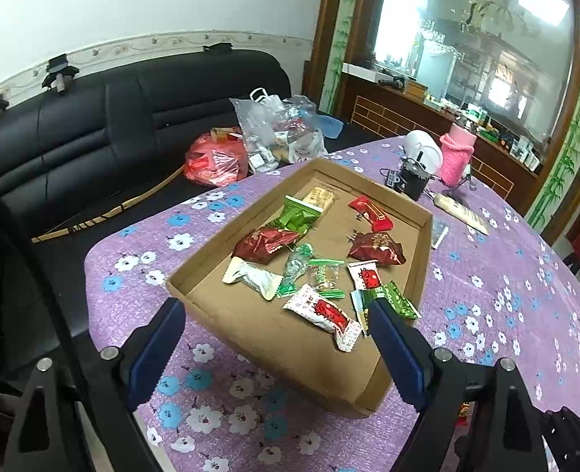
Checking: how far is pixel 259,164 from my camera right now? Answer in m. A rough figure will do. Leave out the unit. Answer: 0.97
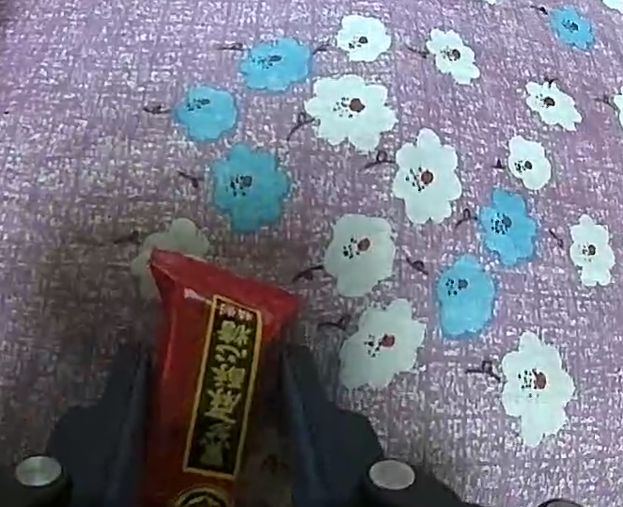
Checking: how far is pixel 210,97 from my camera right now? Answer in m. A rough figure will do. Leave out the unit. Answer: 0.15
